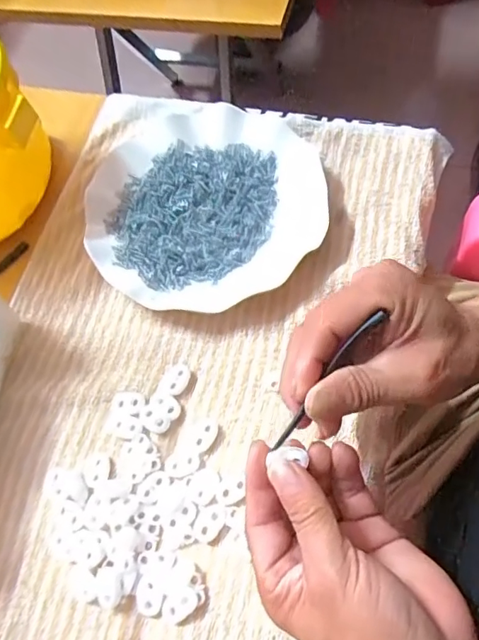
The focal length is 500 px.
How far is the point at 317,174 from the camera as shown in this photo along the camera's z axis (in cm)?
39.3

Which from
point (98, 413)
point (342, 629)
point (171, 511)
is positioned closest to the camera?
point (342, 629)

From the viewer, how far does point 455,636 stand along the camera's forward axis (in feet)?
0.700

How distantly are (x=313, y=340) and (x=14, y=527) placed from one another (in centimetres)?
24.2

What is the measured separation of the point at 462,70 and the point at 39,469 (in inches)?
49.72

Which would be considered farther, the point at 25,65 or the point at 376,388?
the point at 25,65

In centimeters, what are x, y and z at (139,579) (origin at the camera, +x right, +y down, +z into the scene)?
(-6.0, 15.6, 30.0)

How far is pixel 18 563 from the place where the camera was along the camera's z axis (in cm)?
32.6

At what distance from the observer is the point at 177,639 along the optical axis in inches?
11.25

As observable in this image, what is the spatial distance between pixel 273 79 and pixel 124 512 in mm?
1154

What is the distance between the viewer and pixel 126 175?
1.386 feet

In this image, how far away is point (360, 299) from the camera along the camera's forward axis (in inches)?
9.43

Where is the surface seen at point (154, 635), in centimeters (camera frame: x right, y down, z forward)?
(-4.9, 18.4, 28.9)

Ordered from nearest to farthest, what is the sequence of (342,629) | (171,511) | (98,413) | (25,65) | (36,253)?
(342,629) → (171,511) → (98,413) → (36,253) → (25,65)

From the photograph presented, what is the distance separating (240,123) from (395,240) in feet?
0.539

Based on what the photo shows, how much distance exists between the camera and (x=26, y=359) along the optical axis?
1.254 ft

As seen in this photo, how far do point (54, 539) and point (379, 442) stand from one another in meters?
0.216

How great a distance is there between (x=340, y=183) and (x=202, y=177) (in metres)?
0.111

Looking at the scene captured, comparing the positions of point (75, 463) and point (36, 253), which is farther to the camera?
point (36, 253)

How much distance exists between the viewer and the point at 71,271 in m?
0.411

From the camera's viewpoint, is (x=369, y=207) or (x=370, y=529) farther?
(x=369, y=207)

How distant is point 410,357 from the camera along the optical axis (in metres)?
0.240

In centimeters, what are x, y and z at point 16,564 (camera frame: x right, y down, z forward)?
(-14.1, 15.6, 32.6)
